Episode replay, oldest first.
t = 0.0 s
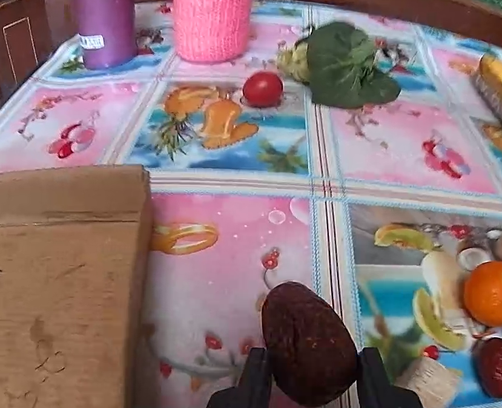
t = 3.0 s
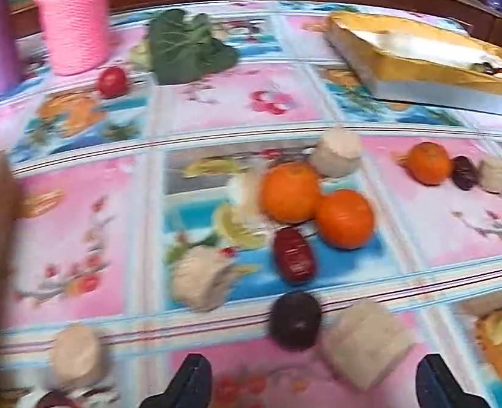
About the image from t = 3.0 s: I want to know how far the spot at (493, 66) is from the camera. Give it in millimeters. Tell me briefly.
Depth: 406 mm.

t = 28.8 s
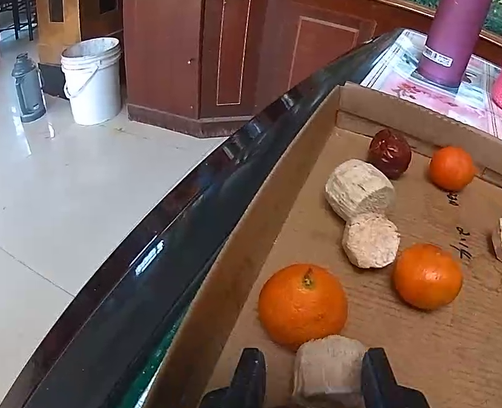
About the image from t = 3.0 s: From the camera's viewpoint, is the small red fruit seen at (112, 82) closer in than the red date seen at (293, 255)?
nope

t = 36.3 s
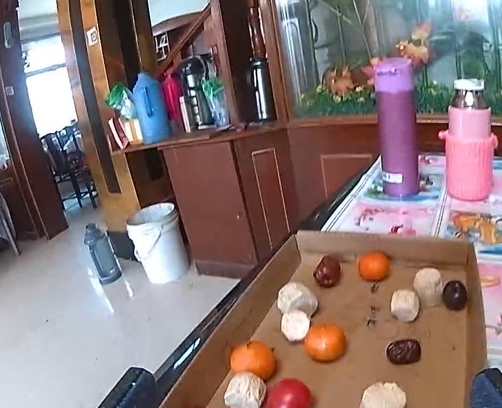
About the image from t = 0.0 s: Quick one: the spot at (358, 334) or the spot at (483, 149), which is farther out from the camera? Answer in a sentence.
The spot at (483, 149) is further away.

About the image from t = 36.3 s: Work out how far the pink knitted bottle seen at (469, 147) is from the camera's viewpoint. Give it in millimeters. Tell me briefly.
About 477 mm from the camera.

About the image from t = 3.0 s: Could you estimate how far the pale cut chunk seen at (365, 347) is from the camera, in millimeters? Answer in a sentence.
I'd say 135 mm.

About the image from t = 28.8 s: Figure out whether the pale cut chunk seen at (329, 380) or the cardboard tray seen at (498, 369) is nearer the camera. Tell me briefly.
The pale cut chunk, it seems.

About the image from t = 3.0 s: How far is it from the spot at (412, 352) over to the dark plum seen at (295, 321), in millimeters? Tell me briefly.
Roughly 62 mm in a straight line.

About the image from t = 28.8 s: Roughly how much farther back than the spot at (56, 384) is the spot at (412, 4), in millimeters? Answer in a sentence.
It's 946 mm deeper.

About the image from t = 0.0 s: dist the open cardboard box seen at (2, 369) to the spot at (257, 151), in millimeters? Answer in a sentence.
The distance is about 206 mm.

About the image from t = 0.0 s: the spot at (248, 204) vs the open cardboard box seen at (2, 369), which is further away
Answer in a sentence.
The more distant is the spot at (248, 204).

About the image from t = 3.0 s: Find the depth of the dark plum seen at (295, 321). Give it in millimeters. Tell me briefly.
151 mm, roughly.

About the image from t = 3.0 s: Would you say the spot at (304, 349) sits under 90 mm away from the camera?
nope

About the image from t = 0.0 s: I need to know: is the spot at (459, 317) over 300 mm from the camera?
nope

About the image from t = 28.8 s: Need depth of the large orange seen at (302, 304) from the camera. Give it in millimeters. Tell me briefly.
133 mm.

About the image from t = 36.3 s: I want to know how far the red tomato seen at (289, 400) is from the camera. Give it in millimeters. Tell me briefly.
225 mm from the camera.

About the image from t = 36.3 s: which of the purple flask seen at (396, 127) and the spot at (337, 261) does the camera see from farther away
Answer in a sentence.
That's the purple flask seen at (396, 127).

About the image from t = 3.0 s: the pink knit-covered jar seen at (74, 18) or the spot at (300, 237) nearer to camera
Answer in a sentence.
The spot at (300, 237) is nearer the lens.

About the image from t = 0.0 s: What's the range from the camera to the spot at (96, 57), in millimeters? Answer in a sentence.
I'd estimate 352 mm.

